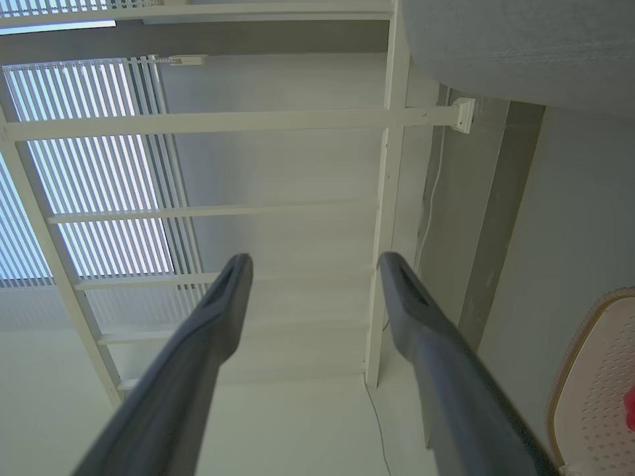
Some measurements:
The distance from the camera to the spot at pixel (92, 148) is 80.7 cm.
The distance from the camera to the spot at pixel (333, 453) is 103.5 cm.
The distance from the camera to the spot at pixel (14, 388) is 100.2 cm.
